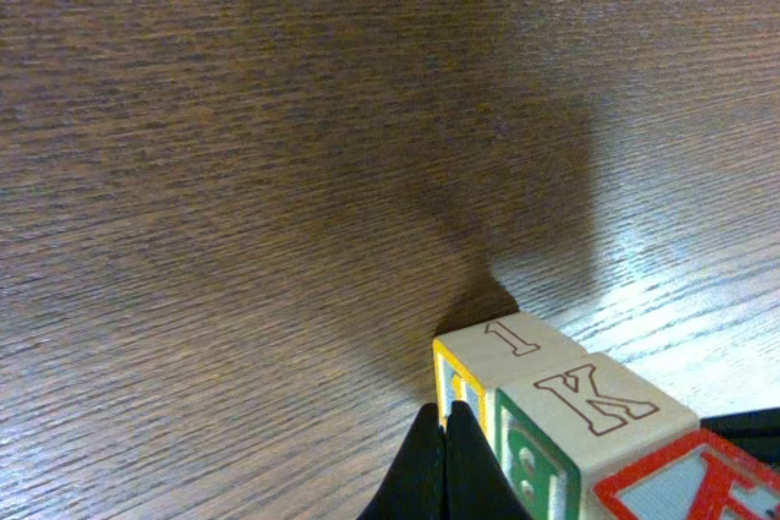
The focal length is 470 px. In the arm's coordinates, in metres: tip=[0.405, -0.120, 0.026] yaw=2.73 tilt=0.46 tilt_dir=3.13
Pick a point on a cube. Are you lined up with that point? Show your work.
Cube: at (587, 418)
Where the gripper would land: (389, 350)
Offset right in the image ~ 0.027 m
Offset up in the image ~ 0.001 m
Image right, in the arm's axes = (cos(yaw), sin(yaw)) = (cos(2.73), sin(2.73)) = (-0.916, 0.400)
Image up, in the arm's axes = (-sin(yaw), cos(yaw)) = (-0.400, -0.916)
Move = offset right * image right + offset up * image up = 0.027 * (-0.916, 0.400) + 0.001 * (-0.400, -0.916) = (-0.025, 0.010) m
Goal = tip + move = (0.405, -0.120) + (-0.025, 0.010) = (0.380, -0.110) m
Length of the move = sqrt((-0.025)**2 + 0.010**2) = 0.027 m
Lined up (within 0.02 m)? 0.027 >= 0.02, so no
